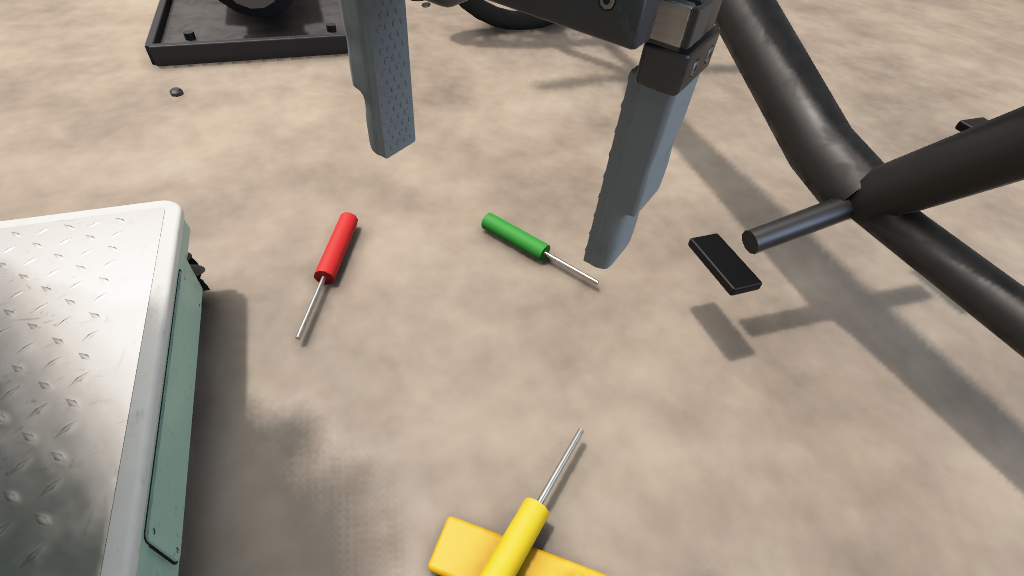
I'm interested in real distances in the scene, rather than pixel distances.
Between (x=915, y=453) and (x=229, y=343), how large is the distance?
3.130 feet

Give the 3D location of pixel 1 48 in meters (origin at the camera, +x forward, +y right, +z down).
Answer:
(1.314, -1.301, -0.611)

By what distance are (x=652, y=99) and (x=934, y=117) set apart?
1.71 meters

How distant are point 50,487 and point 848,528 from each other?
81.6cm

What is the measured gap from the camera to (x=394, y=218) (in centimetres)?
95.2

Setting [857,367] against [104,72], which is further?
[104,72]

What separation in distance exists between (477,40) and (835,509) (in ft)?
4.78

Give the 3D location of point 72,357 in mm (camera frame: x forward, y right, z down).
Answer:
(521, -444, 70)

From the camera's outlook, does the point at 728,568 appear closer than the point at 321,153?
Yes

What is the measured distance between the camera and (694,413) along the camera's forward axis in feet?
2.32

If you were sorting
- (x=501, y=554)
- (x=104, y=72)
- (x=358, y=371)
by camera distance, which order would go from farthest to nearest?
(x=104, y=72)
(x=358, y=371)
(x=501, y=554)

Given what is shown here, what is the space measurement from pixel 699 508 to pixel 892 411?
0.35 meters

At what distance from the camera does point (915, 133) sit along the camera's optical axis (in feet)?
4.32

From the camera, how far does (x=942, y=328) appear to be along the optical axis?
2.787 ft

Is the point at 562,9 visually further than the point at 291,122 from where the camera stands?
No

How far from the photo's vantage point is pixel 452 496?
23.96 inches

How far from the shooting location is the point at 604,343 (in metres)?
0.78

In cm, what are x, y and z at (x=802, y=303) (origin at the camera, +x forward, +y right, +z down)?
(86.8, 48.9, 2.6)

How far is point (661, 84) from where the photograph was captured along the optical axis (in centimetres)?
13.5

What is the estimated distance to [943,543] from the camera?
0.61 meters

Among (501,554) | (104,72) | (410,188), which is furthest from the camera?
(104,72)

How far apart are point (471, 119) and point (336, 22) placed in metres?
0.63

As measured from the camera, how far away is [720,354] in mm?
782
